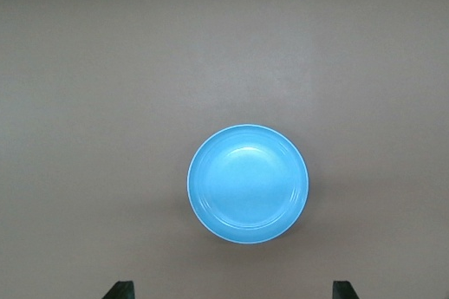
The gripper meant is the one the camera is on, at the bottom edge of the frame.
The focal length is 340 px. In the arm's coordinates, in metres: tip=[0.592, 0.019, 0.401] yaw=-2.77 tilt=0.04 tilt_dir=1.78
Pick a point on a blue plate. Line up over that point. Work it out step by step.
Blue plate: at (249, 185)
Spot straight below the gripper: (251, 168)
Gap right in the image ≈ -0.005 m
Gap up in the image ≈ -0.028 m
Image right, in the arm's axes = (cos(yaw), sin(yaw)) = (cos(-2.77), sin(-2.77)) = (-0.932, -0.363)
Image up, in the arm's axes = (-sin(yaw), cos(yaw)) = (0.363, -0.932)
Move = gap right · image right + gap up · image up = -0.005 · (-0.932, -0.363) + (-0.028) · (0.363, -0.932) = (-0.006, 0.028) m
Goal = tip + move = (0.592, 0.019) + (-0.006, 0.028) = (0.586, 0.047) m
Length of the move = √((-0.006)² + 0.028²) = 0.029 m
Lined up to begin with (within 0.02 m)? 0.029 ≥ 0.02, so no
